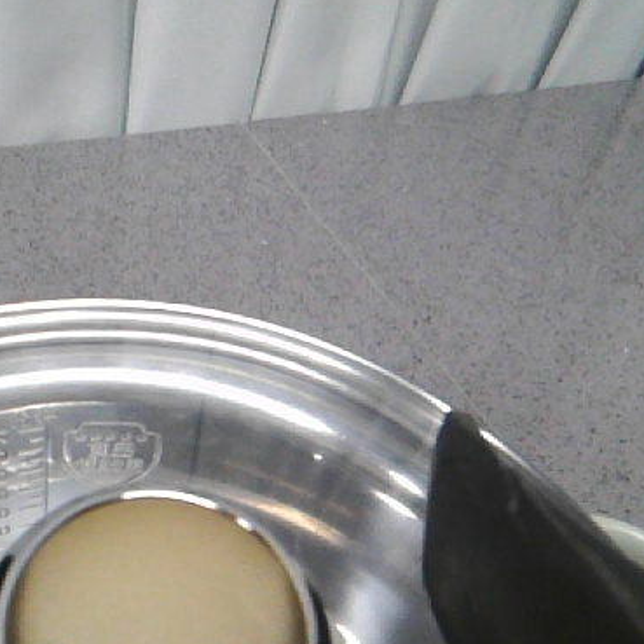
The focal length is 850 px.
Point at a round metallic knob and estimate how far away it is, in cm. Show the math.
Position in the image: (163, 634)
Edges: (4, 634), (315, 634)
Span in the image = 315 - 4 = 311 px
Real span ≈ 4.0 cm
Distance from the camera = focal length * real span / span in the image = 850 * 4.0 / 311 = 10.9 cm
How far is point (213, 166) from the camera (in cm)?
54.6
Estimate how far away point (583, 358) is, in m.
0.458
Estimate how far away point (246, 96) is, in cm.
58.2
